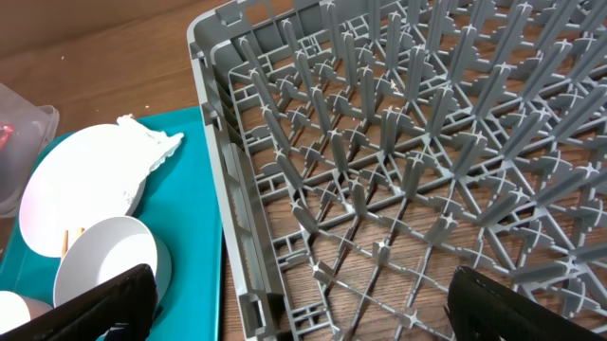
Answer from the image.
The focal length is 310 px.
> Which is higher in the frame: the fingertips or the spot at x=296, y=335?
the fingertips
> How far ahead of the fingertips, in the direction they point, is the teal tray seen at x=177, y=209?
25.2 cm
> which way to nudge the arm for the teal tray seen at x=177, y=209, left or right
left
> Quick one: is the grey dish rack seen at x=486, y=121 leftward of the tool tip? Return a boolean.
false
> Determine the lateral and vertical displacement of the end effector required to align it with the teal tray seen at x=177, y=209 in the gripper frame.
left by 15.4 cm, down by 13.3 cm
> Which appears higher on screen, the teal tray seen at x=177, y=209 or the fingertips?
the teal tray seen at x=177, y=209
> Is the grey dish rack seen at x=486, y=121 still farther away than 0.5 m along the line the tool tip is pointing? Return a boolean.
false
